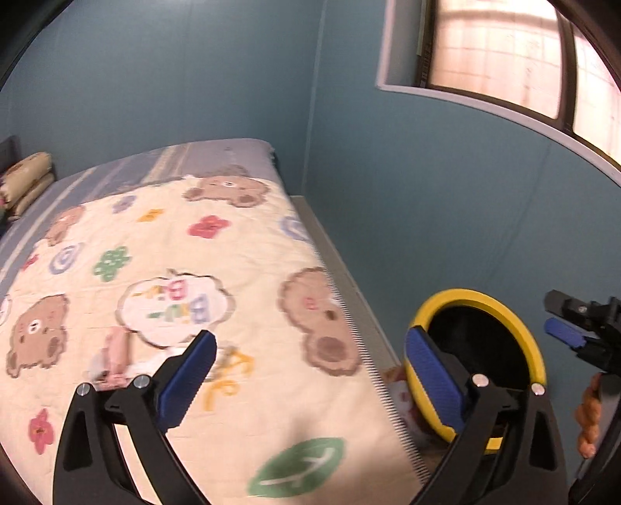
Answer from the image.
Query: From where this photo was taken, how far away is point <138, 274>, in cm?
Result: 34.6 cm
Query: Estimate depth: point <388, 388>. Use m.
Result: 0.265 m
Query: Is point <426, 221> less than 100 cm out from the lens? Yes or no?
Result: yes
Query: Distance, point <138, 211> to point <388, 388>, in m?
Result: 0.651 m
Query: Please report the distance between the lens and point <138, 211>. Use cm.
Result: 48.2 cm
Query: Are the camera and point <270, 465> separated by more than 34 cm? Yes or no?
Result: no
